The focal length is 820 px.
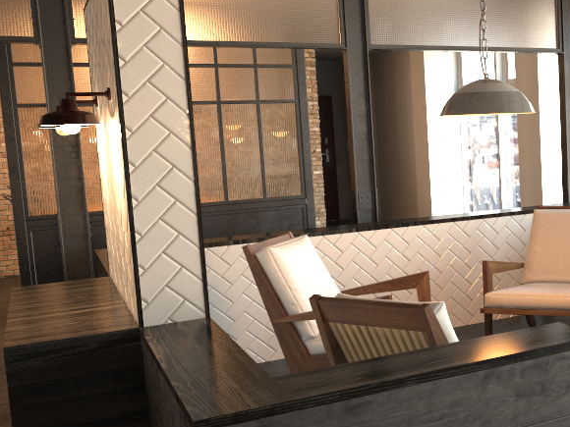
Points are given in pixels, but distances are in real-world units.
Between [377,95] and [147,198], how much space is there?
10.2 m

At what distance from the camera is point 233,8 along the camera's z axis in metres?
6.29

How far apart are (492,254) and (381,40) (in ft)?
6.26

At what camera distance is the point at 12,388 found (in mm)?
3188

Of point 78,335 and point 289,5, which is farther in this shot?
point 289,5

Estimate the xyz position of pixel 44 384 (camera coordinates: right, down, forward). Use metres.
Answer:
(-0.76, 0.58, 3.21)

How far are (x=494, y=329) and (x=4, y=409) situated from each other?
9.83 ft

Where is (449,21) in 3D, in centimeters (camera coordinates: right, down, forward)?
(129, -159, 669)

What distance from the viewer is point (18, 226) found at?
23.3 feet

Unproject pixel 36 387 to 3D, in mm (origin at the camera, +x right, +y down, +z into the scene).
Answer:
(-782, 588, 3206)

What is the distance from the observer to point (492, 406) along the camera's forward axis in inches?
91.6

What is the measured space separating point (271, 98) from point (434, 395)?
214 inches

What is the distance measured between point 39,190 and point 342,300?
4553 millimetres

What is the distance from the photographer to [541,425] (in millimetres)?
2374

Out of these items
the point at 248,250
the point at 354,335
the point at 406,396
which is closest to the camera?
the point at 406,396

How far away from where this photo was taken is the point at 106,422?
3265mm

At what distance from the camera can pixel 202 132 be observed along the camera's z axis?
24.2 feet

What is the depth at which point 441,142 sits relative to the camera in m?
10.6

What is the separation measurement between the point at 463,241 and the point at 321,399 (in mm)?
4020

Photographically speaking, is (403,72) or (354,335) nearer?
(354,335)

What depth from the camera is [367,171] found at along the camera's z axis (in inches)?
260

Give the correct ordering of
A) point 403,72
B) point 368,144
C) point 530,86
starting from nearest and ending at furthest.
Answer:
1. point 368,144
2. point 530,86
3. point 403,72

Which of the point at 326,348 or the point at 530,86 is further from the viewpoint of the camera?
the point at 530,86
